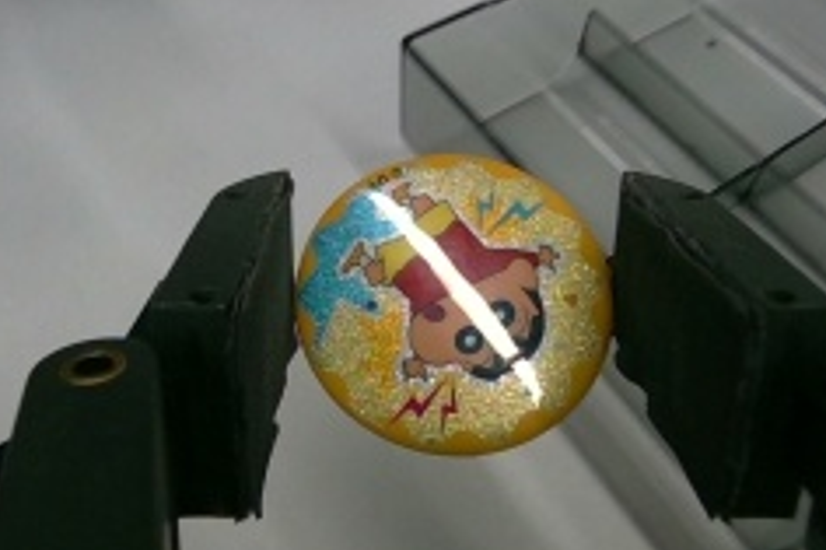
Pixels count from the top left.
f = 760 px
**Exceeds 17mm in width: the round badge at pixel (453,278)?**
Yes.

